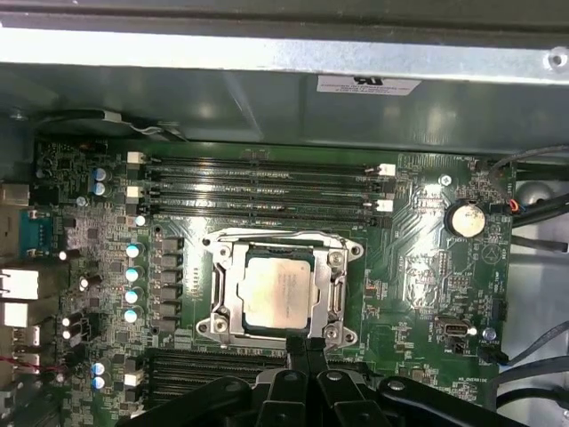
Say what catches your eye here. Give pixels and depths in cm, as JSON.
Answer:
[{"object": "cpu cover", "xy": [337, 288], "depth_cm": 21.6}, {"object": "green motherboard", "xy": [418, 268], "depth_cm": 22.1}]

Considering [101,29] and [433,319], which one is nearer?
[101,29]

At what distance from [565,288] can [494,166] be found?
0.334ft

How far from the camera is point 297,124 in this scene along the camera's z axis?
0.542ft

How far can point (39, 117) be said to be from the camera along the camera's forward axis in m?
0.172

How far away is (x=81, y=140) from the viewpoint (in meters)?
0.224

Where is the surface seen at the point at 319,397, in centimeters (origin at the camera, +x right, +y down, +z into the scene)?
(1.2, 5.6, 10.9)

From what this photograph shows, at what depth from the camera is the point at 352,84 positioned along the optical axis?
0.357 ft

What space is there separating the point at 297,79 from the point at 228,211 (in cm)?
12.6

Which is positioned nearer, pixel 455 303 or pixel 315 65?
pixel 315 65

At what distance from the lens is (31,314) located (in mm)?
206

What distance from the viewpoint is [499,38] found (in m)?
0.070

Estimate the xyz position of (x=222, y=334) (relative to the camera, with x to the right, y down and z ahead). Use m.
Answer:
(-0.038, 0.075, 0.226)

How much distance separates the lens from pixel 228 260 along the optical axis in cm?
22.3

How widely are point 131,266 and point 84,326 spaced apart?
4.7 cm

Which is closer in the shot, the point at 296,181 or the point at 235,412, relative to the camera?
the point at 235,412

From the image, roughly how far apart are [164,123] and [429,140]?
0.463 feet

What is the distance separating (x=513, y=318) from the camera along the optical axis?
0.234 meters
